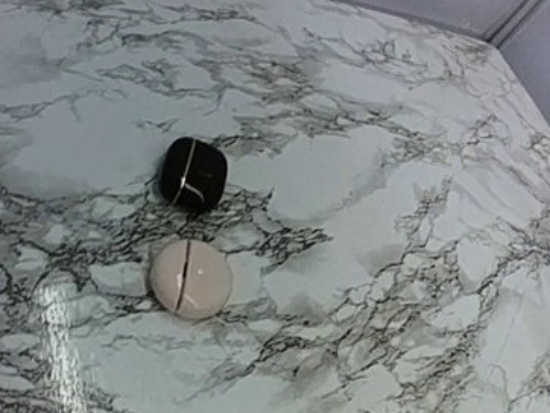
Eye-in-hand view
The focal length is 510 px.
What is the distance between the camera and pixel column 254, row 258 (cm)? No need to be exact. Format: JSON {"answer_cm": 35}
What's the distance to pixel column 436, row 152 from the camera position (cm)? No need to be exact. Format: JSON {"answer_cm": 53}
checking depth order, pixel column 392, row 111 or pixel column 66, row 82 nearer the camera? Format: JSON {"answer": "pixel column 66, row 82"}
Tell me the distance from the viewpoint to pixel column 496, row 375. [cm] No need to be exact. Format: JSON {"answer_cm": 40}
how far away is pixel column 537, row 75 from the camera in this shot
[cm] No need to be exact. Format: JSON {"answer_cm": 82}
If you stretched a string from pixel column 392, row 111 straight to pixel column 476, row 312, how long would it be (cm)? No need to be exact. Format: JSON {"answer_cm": 22}
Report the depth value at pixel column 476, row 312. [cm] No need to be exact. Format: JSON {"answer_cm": 43}
